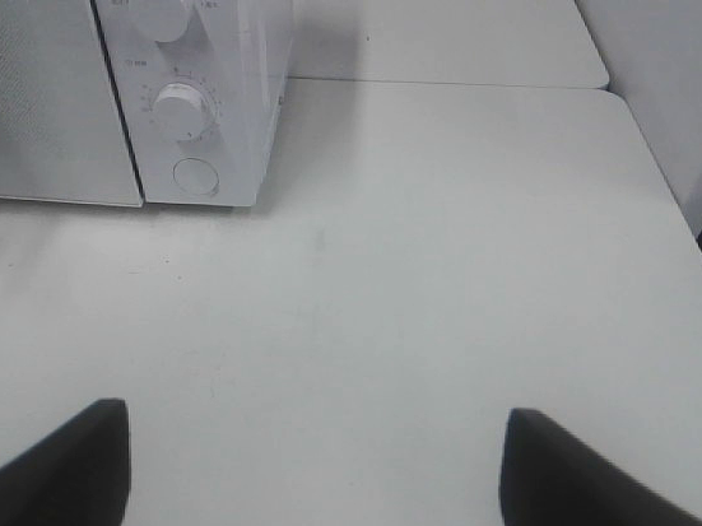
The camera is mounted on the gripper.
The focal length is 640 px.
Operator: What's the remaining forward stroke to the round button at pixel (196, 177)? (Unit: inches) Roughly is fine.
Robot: 16 inches
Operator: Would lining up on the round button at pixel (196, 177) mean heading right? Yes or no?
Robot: No
